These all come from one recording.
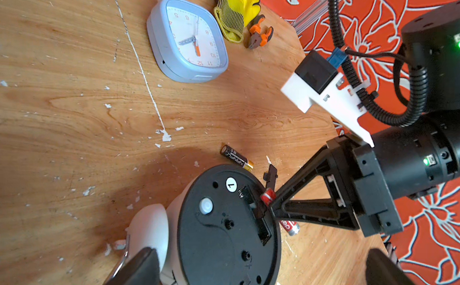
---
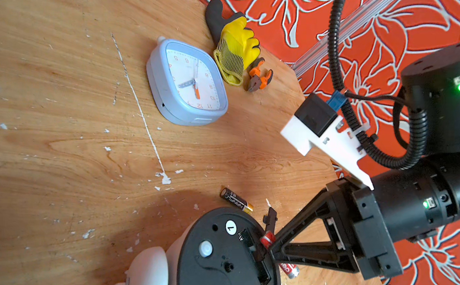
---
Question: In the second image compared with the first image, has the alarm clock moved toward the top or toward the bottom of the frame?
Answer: Toward the bottom

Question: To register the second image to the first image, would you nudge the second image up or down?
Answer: Up

